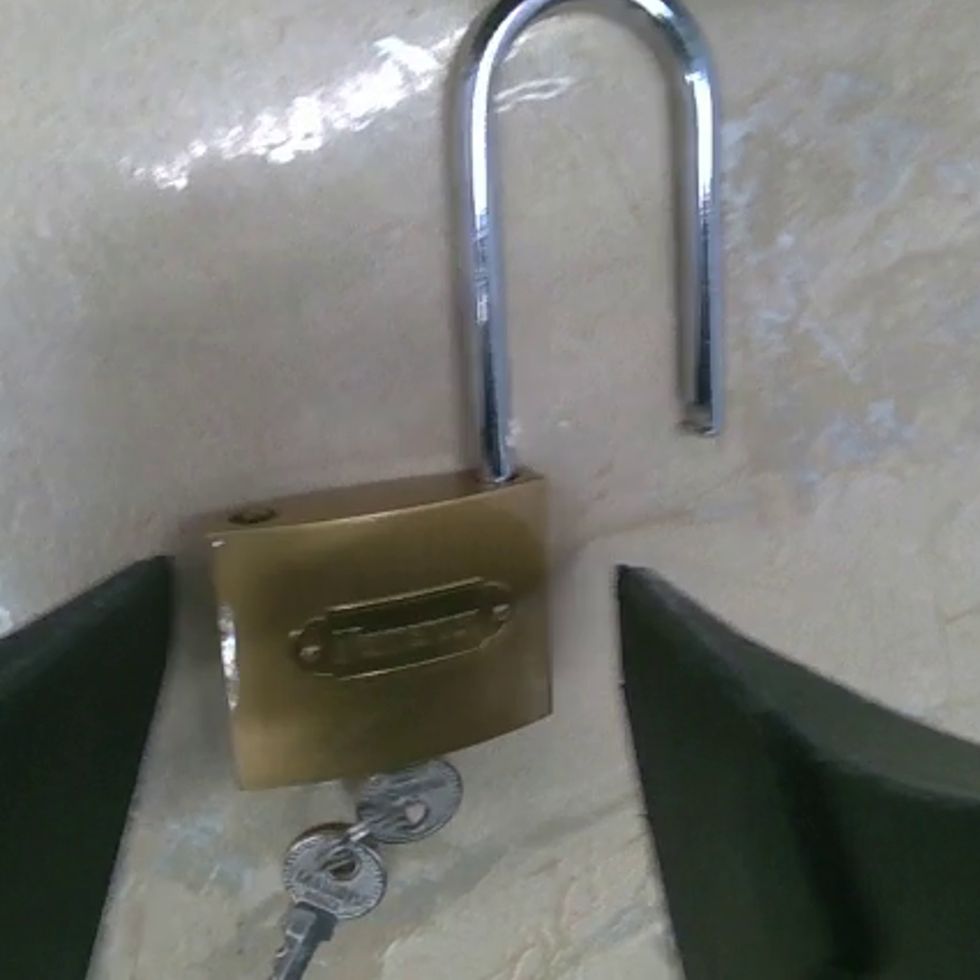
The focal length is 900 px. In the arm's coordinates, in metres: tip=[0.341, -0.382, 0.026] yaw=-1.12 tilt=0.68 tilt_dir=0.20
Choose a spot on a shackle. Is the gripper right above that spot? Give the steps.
Shackle: at (662, 21)
Spot straight below the gripper: (389, 582)
Gap right in the image ≈ 0.047 m
Gap up in the image ≈ 0.092 m
Image right, in the arm's axes = (cos(yaw), sin(yaw)) = (cos(-1.12), sin(-1.12)) = (0.436, -0.900)
Image up, in the arm's axes = (-sin(yaw), cos(yaw)) = (0.900, 0.436)
Move = gap right × image right + gap up × image up = 0.047 × (0.436, -0.900) + 0.092 × (0.900, 0.436) = (0.103, -0.002) m
Target = tip + move = (0.341, -0.382) + (0.103, -0.002) = (0.444, -0.384) m
Distance to move = √(0.103² + (-0.002)²) = 0.103 m
Lined up (within 0.02 m)? 0.103 ≥ 0.02, so no
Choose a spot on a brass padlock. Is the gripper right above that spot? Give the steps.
Brass padlock: at (381, 609)
Spot straight below the gripper: (389, 582)
Gap right in the image ≈ -0.002 m
Gap up in the image ≈ -0.002 m
Image right, in the arm's axes = (cos(yaw), sin(yaw)) = (cos(-1.12), sin(-1.12)) = (0.436, -0.900)
Image up, in the arm's axes = (-sin(yaw), cos(yaw)) = (0.900, 0.436)
Move = gap right × image right + gap up × image up = -0.002 × (0.436, -0.900) + (-0.002) × (0.900, 0.436) = (-0.003, 0.001) m
Target = tip + move = (0.341, -0.382) + (-0.003, 0.001) = (0.338, -0.381) m
Distance to move = √((-0.003)² + 0.001²) = 0.003 m
Lined up (within 0.02 m)? 0.003 < 0.02, so yes
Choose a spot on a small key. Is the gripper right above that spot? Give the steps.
Small key: at (335, 875)
Spot straight below the gripper: (389, 582)
Gap right in the image ≈ -0.009 m
Gap up in the image ≈ -0.062 m
Image right, in the arm's axes = (cos(yaw), sin(yaw)) = (cos(-1.12), sin(-1.12)) = (0.436, -0.900)
Image up, in the arm's axes = (-sin(yaw), cos(yaw)) = (0.900, 0.436)
Move = gap right × image right + gap up × image up = -0.009 × (0.436, -0.900) + (-0.062) × (0.900, 0.436) = (-0.060, -0.019) m
Target = tip + move = (0.341, -0.382) + (-0.060, -0.019) = (0.281, -0.401) m
Distance to move = √((-0.060)² + (-0.019)²) = 0.063 m
Lined up (within 0.02 m)? 0.063 ≥ 0.02, so no
